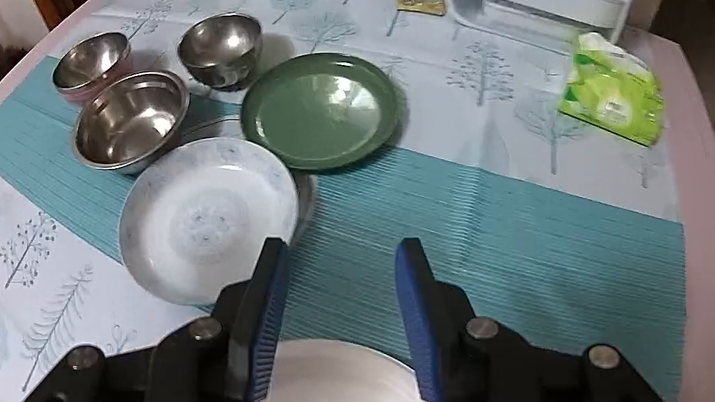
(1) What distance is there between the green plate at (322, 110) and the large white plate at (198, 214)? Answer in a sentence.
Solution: The direct distance between the green plate at (322, 110) and the large white plate at (198, 214) works out to 17.7 centimetres.
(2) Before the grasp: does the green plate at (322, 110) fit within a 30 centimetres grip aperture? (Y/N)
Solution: Y
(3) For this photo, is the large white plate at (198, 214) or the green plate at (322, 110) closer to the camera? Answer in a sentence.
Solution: Comparing the large white plate at (198, 214) with the green plate at (322, 110), the nearer to the camera is the large white plate.
